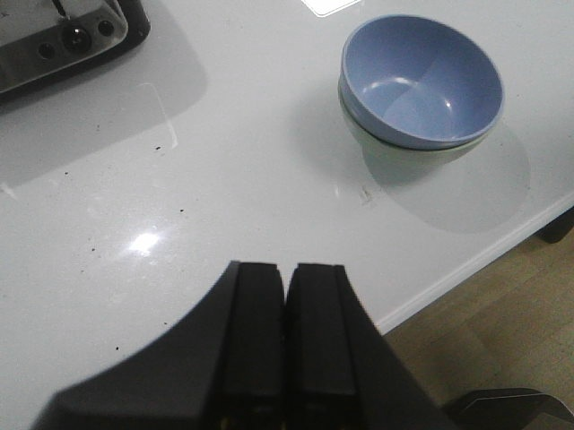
[request] Determine whether pixel [121, 193] is positioned at a distance of less than 240 mm from the camera. (yes/no)
[reply] No
[request] Determine the distance from pixel [428, 202] to pixel [121, 193]. Use millimetres. A rough figure will do.
[reply] Approx. 268 mm
[request] Calculate the distance from pixel [161, 209] to pixel [86, 330]. Use millimetres. A rough figure will do.
[reply] Approx. 110 mm
[request] Is the gap between the camera and pixel [428, 202] smaller than 290 mm? (yes/no)
[reply] No
[request] When you look at this photo, can you tell me which of the two, pixel [273, 365] or pixel [420, 164], is positioned farther away from the camera that took it?
[reply] Pixel [420, 164]
[request] Say the depth of pixel [349, 202]. Use millimetres. A rough figure will do.
[reply] Approx. 376 mm
